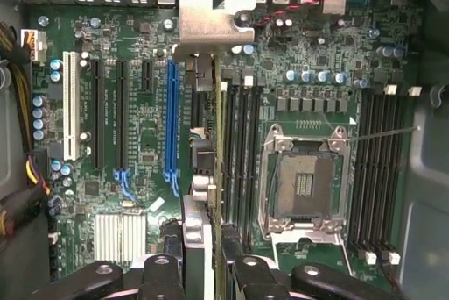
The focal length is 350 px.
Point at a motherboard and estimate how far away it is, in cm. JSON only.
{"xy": [123, 121], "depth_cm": 28.4}
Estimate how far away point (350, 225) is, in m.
0.30
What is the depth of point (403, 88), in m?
0.27
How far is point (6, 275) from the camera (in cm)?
20.6
